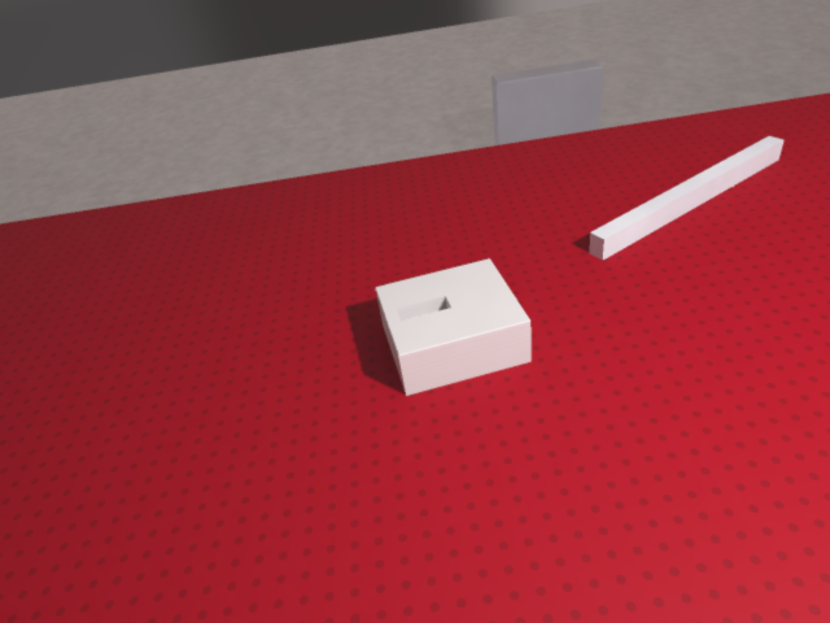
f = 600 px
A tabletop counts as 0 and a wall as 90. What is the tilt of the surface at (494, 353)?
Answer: 90 deg
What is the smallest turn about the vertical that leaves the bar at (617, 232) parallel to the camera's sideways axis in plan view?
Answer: 34 deg
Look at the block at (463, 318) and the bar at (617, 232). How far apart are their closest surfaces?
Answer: 3.0 inches
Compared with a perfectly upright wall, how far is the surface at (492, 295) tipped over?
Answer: 90 deg
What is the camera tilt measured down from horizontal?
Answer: 38 deg
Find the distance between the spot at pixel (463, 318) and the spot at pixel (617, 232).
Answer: 5.4 inches
